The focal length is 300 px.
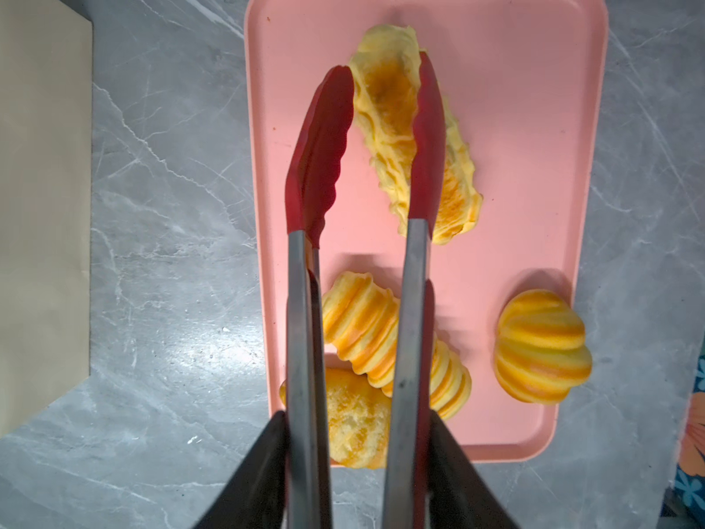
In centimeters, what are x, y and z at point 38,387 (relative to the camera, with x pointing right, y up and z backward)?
(-23.5, -8.6, -22.6)

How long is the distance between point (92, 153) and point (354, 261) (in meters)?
0.228

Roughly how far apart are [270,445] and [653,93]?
35.7 cm

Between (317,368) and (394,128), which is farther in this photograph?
(394,128)

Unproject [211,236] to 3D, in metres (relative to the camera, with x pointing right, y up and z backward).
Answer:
(-0.119, 0.023, -0.253)

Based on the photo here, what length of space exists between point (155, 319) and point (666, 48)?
47.6 centimetres

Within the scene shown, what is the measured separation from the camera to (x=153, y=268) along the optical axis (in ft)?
0.845

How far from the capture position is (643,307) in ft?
0.900

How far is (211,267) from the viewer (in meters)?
0.259

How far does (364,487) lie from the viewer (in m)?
0.308

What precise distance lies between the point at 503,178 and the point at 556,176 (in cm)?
4.5

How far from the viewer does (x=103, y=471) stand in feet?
0.980

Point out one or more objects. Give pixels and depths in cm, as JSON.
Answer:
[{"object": "glossy yellow oblong toy loaf", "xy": [387, 100], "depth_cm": 19.6}, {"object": "flat pink tray", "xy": [528, 137], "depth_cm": 23.8}]

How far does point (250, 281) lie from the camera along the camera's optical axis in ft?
0.860

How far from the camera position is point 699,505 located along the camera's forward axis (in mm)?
344

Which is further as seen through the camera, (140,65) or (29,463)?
(29,463)

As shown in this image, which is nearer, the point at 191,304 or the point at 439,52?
the point at 439,52

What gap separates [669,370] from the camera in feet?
0.946
